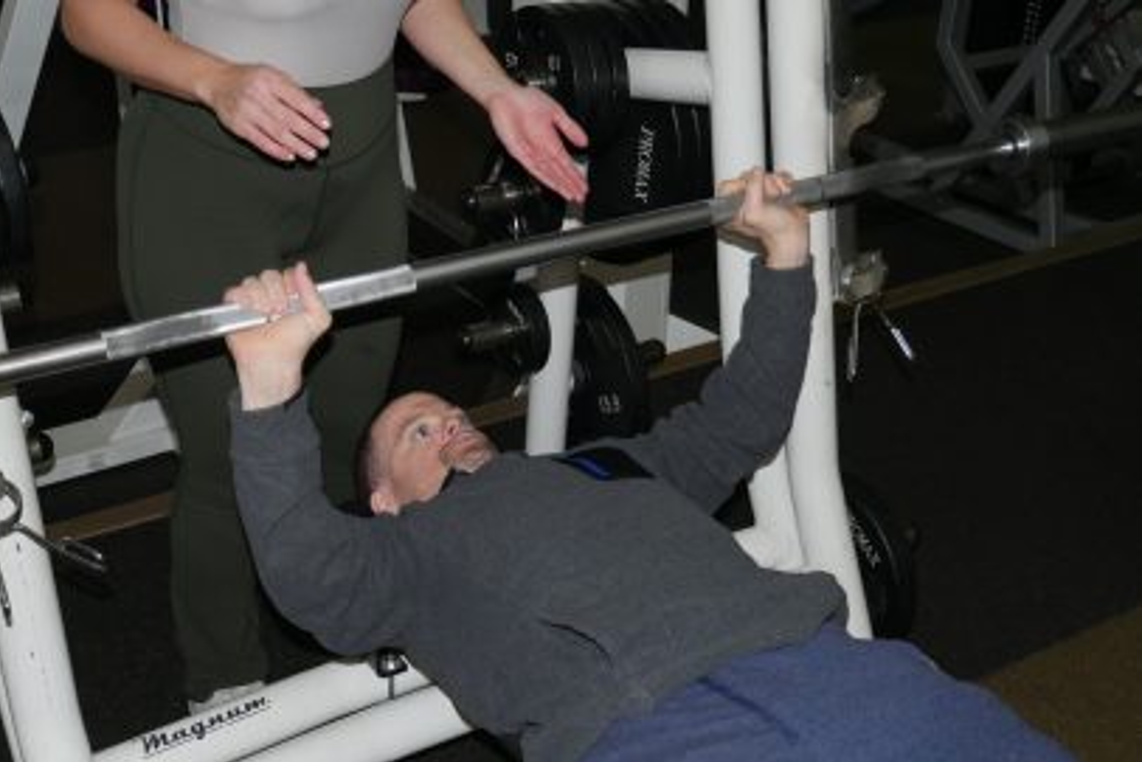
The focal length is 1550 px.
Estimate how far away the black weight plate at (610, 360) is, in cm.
233.4
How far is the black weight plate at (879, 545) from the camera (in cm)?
213.7
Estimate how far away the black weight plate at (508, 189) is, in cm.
215.4
